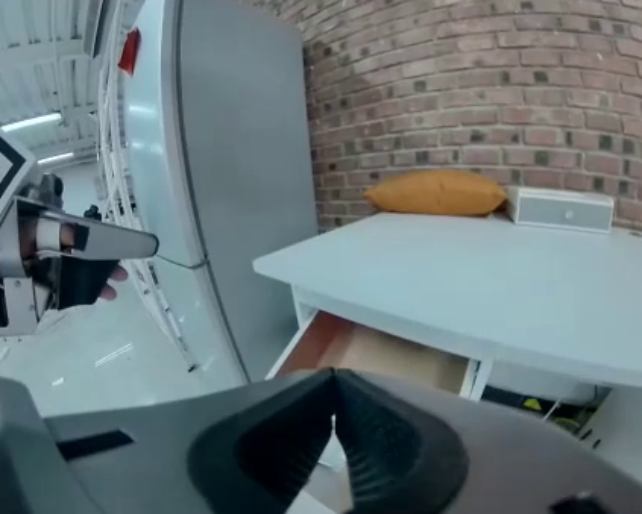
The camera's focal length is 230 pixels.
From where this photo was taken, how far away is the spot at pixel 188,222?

Approximately 542 millimetres

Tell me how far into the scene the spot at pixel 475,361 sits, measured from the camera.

Approximately 246 millimetres

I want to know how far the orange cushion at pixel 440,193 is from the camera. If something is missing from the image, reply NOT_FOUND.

Approximately 529 millimetres

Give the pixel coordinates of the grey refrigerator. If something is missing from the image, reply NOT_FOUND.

231,172

